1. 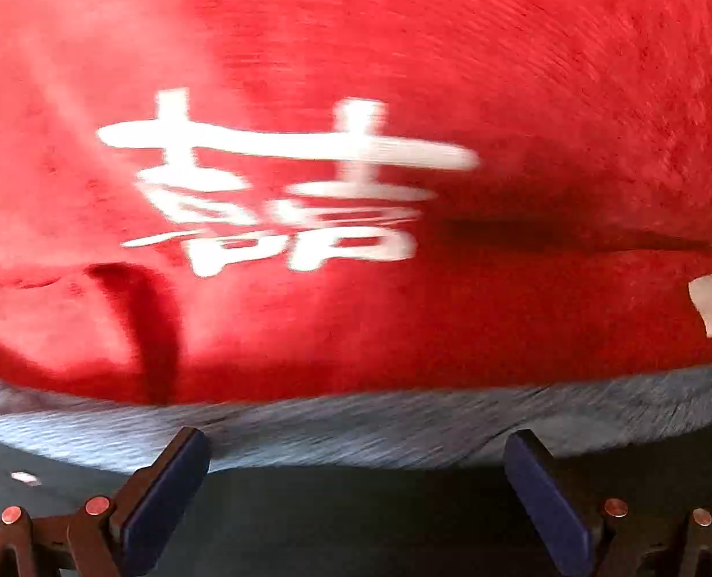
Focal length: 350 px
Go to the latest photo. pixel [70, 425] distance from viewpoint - 125 millimeters.
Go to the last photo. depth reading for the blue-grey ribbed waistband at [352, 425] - 120 millimeters.
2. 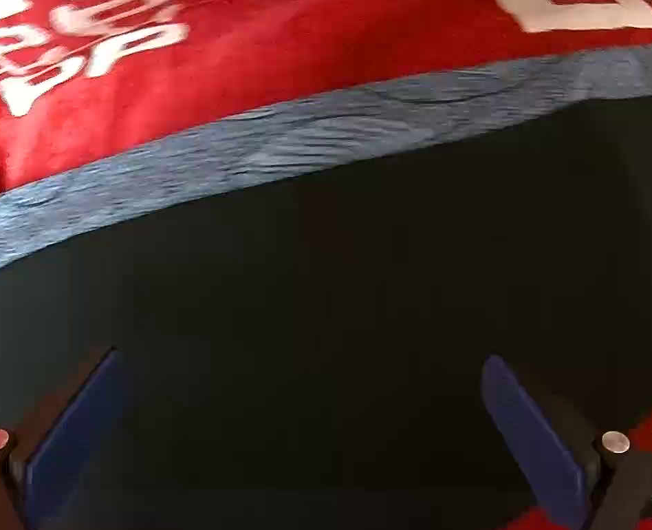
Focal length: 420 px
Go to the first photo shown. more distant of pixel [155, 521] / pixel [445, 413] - Pixel [445, 413].
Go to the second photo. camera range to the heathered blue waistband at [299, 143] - 167 millimeters.
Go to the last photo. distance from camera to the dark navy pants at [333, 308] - 160 millimeters.
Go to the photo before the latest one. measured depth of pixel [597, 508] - 57 millimeters.
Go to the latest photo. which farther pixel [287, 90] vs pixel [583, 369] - Pixel [287, 90].
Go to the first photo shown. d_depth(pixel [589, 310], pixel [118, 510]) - 72 millimeters.
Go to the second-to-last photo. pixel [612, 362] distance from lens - 123 millimeters.
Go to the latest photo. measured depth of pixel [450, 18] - 195 millimeters.
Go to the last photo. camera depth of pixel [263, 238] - 166 millimeters.
